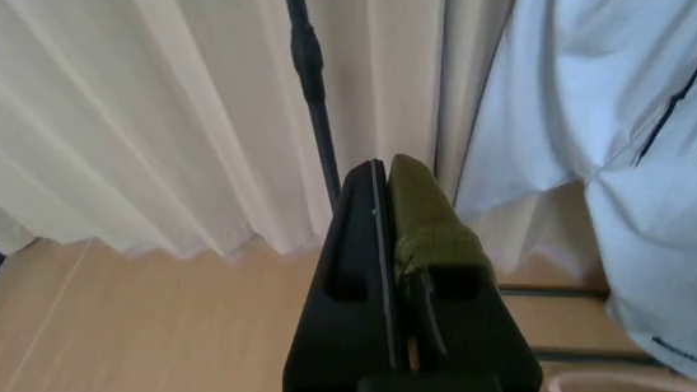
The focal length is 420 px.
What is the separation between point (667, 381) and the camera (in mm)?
960

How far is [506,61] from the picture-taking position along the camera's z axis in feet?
2.04

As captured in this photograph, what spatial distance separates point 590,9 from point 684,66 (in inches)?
4.56

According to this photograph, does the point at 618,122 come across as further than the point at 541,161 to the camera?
No

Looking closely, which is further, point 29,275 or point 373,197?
point 29,275

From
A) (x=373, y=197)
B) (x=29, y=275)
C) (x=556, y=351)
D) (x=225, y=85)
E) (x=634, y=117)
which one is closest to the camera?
(x=373, y=197)

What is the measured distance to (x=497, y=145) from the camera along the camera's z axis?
0.74 metres

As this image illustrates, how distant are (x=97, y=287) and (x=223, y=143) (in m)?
0.76

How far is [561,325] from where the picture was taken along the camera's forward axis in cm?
105.8

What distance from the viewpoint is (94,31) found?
2.221 ft

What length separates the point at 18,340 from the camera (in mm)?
1245

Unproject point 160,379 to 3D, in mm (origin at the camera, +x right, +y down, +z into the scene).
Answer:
(-501, 490, 1119)

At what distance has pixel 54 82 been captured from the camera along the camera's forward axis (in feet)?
2.55

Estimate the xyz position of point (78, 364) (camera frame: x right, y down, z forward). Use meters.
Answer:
(-0.757, 0.472, 1.176)

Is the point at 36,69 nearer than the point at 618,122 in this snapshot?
No

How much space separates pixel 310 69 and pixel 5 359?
53.03 inches

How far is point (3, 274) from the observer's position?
137.6 centimetres

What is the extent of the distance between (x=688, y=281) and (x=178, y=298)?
1202 millimetres

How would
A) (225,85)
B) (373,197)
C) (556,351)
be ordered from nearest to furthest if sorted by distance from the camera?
(373,197) → (225,85) → (556,351)

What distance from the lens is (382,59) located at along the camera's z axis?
70.7cm

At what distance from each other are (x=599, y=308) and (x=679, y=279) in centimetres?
54.7

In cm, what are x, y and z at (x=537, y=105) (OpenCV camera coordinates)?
(28.4, -13.8, 62.3)

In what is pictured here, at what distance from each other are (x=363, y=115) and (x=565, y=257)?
2.299 feet
